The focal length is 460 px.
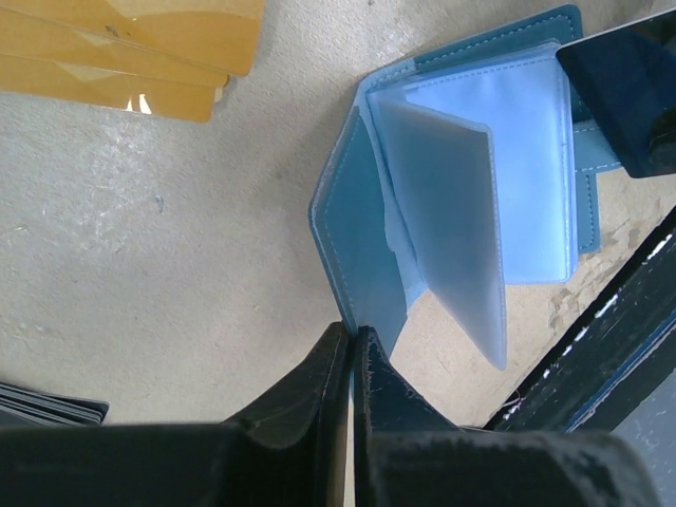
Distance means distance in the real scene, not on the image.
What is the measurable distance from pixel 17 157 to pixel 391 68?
12.7cm

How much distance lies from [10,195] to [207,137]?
6.6 cm

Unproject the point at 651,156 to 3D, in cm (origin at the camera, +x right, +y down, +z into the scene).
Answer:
(10.5, -3.3, 14.3)

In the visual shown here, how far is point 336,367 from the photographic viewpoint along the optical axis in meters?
0.103

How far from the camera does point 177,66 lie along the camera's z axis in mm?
139

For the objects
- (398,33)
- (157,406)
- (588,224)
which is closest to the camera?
(398,33)

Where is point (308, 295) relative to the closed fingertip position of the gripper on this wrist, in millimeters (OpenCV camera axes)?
(-18, -7, 59)

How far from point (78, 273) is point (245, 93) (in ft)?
0.300

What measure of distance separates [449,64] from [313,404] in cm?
13.3

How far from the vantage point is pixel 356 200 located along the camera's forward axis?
5.37 inches

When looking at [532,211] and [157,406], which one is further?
[157,406]

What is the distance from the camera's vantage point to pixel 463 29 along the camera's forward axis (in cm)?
16.4

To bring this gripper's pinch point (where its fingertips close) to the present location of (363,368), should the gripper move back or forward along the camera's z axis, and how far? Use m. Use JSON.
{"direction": "back", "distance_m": 0.048}

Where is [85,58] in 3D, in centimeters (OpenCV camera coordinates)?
(-7.1, -5.5, 13.4)

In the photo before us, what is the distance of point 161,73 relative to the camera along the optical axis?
5.48 inches

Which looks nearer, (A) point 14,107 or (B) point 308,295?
(A) point 14,107

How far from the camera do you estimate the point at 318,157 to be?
0.176 metres

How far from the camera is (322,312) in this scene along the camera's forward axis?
0.215 metres

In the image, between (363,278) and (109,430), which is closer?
(109,430)

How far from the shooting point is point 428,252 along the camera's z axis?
0.591ft

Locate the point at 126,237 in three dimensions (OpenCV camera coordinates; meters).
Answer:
(-0.078, -0.006, 0.174)

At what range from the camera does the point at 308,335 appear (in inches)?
8.65

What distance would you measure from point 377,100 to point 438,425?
121 mm

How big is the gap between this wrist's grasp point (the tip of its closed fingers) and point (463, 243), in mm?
49

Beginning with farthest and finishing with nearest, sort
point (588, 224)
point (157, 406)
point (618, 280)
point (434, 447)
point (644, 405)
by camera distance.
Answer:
point (644, 405), point (618, 280), point (157, 406), point (588, 224), point (434, 447)

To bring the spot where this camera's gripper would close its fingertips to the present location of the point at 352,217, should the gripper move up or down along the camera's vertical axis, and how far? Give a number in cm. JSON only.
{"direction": "up", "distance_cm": 3.6}

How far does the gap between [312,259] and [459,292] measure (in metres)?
0.065
